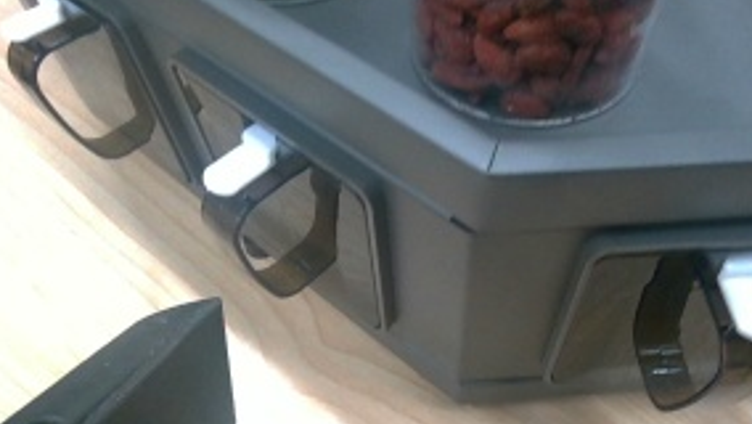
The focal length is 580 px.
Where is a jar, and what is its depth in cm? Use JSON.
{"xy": [533, 27], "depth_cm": 12.7}
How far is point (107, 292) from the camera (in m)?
0.26
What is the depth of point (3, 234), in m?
0.27
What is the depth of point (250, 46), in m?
0.14
